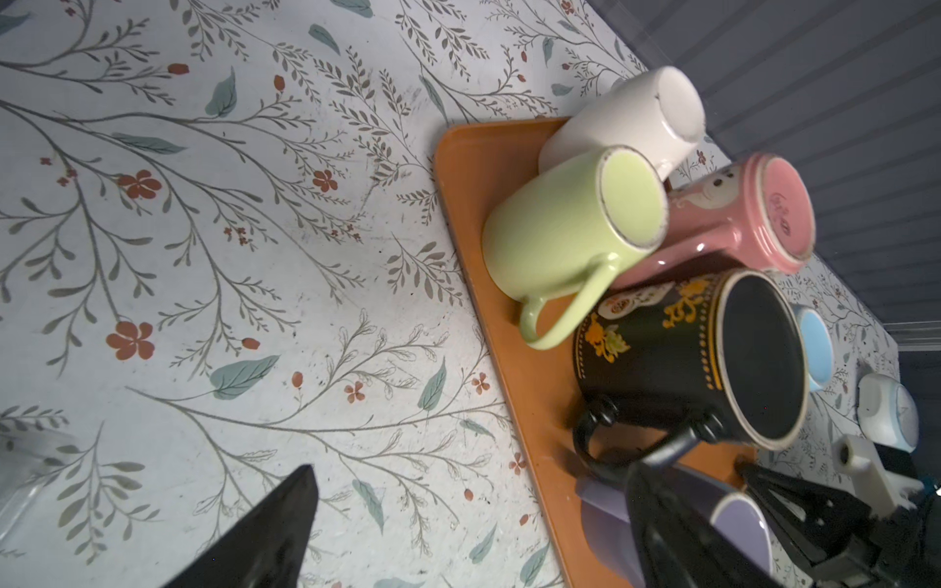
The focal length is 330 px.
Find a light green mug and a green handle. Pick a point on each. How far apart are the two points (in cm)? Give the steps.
Light green mug: at (583, 221), depth ≈ 18.9 cm
Green handle: at (606, 270), depth ≈ 19.3 cm
Offset in the image plane ≈ 3.0 cm
Depth offset = 19.3 - 18.9 = 0.4 cm
Total distance = √(offset in the image plane² + depth offset²) = √(3.0² + 0.4²) = 3.0 cm
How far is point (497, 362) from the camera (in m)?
0.24
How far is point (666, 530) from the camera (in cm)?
7.5
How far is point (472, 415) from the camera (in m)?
0.23
